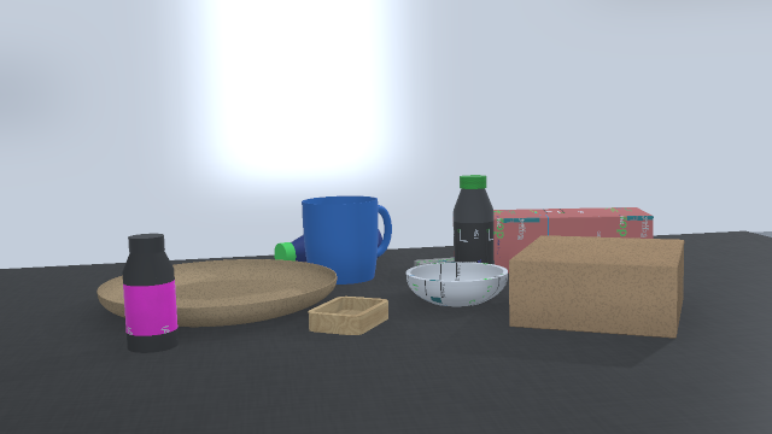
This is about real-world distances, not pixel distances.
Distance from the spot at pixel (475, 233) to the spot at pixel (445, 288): 117 mm
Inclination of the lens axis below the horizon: 7 degrees
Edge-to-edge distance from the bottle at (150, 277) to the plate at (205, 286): 9 mm
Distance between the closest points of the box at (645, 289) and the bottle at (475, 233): 60 mm
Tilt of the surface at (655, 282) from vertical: 0 degrees
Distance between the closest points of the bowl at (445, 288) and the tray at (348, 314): 45 mm
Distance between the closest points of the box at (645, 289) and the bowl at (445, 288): 24 mm
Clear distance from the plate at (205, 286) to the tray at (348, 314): 16 mm
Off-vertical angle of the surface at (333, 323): 0 degrees
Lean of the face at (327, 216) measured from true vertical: 0 degrees
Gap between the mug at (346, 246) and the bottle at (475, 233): 95 mm
